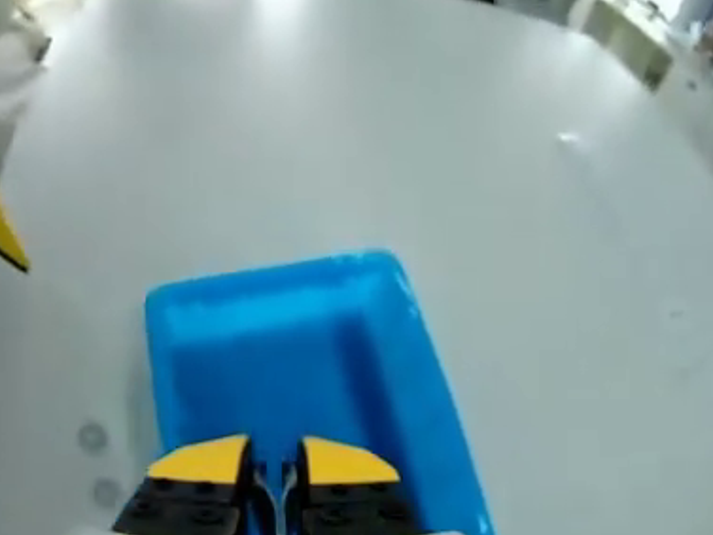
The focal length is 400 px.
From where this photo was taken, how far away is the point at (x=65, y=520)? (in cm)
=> 13.4 centimeters.
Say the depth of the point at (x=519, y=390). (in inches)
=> 9.5 inches.
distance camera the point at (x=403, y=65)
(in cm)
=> 42.3 centimeters.
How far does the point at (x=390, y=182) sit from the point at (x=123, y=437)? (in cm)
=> 25.4 centimeters.
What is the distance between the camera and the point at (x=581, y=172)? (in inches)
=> 15.6 inches.
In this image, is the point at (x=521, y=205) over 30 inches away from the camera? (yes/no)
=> No.
